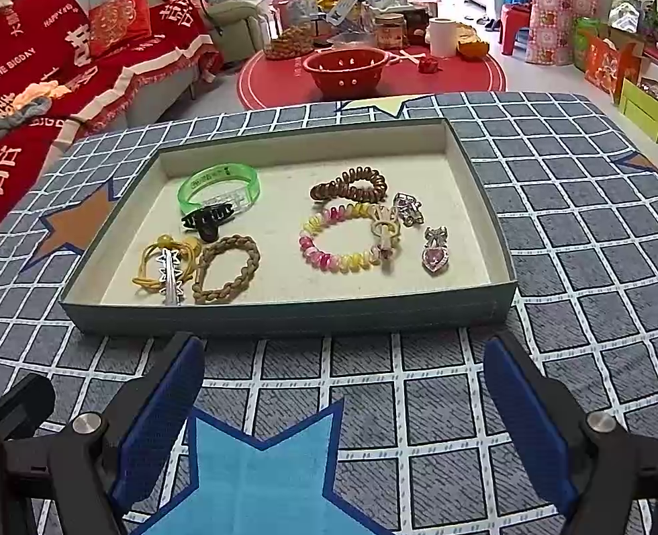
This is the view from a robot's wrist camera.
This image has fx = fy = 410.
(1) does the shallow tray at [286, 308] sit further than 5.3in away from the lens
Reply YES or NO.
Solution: YES
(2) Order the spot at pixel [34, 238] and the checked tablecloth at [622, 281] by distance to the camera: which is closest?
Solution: checked tablecloth at [622, 281]
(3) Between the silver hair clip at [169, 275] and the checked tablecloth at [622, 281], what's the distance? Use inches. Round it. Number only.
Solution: 12
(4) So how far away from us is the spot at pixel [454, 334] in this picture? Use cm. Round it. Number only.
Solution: 23
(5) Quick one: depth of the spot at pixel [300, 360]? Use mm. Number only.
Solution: 233
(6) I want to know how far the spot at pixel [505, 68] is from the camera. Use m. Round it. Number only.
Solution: 2.08
